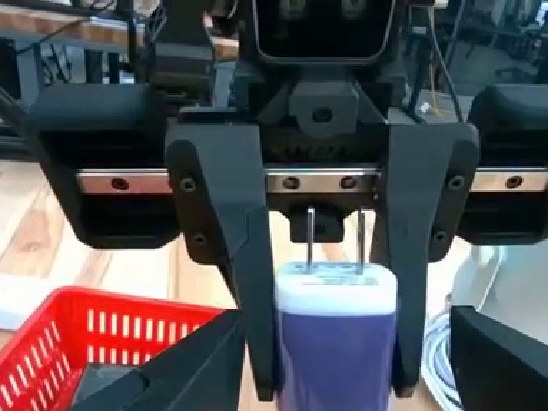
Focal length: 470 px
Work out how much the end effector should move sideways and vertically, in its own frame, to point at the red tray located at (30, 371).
0.160m left; 0.089m down
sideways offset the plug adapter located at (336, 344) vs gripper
0.005m left
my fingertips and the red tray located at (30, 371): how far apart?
0.213m
